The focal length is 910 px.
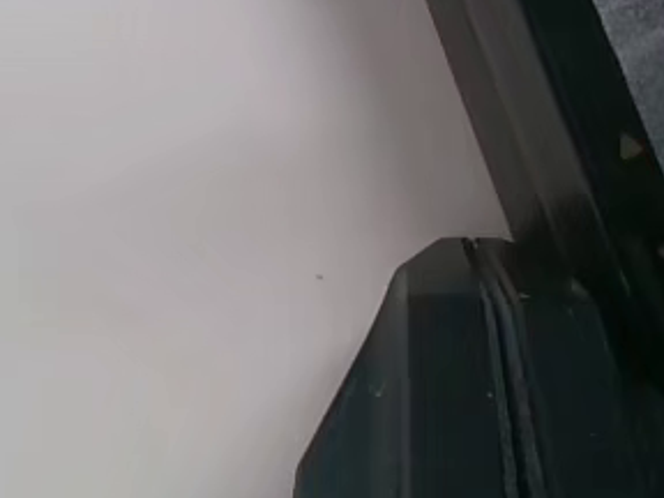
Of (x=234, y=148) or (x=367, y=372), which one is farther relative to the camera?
(x=234, y=148)

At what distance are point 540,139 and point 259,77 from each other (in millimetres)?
40

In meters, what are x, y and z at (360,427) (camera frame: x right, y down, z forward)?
(0.002, 0.013, 0.070)

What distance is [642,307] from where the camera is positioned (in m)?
0.073

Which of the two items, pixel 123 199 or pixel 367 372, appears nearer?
pixel 367 372

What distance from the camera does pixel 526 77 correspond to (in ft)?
0.263

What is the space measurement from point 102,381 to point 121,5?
4.5cm

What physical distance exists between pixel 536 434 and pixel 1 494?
61mm

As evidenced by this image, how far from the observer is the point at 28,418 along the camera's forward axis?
0.101 metres

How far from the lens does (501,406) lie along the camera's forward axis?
0.222 ft

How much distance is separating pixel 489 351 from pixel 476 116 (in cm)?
3.8

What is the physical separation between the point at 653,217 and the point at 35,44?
0.074 metres

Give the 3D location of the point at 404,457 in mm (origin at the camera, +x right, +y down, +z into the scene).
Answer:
(5, 15, 64)

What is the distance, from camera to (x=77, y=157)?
0.349 ft

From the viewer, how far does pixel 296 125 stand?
108 millimetres

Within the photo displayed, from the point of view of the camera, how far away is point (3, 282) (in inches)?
4.06

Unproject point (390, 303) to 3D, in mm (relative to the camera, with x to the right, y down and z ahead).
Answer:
(5, 5, 80)

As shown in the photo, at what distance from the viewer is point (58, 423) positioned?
101 millimetres

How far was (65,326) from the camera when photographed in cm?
10.3

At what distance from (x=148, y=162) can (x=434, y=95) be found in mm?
35
